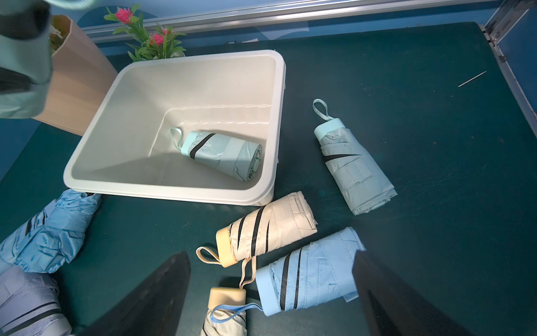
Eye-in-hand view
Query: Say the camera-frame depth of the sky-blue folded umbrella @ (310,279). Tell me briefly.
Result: It's 0.260 metres away.
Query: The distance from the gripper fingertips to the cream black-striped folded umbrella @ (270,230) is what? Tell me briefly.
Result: 0.198 metres.
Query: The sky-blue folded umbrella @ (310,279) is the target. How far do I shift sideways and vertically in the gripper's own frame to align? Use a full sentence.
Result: The gripper should go 0.058 metres to the right and 0.164 metres down.
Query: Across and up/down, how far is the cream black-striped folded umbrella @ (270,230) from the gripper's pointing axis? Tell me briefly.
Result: It's 0.002 metres to the right and 0.128 metres down.
